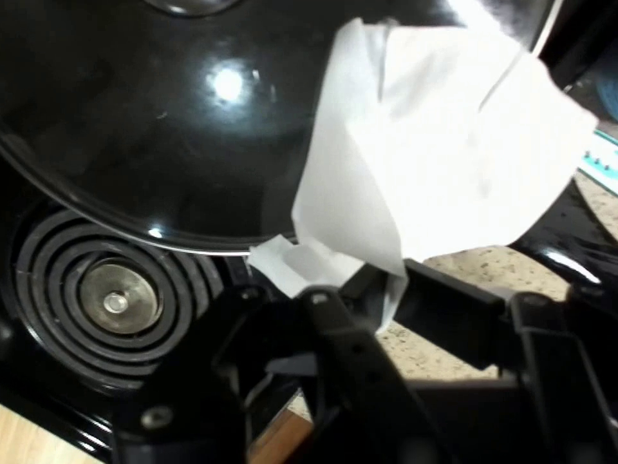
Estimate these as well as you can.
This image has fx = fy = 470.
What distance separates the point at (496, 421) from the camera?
3.4in

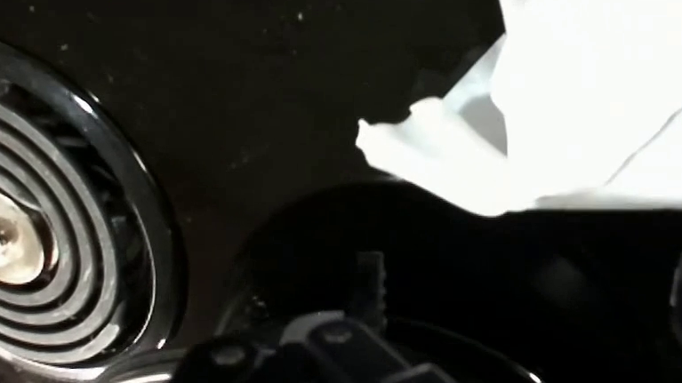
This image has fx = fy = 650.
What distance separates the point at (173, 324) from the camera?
12.7in

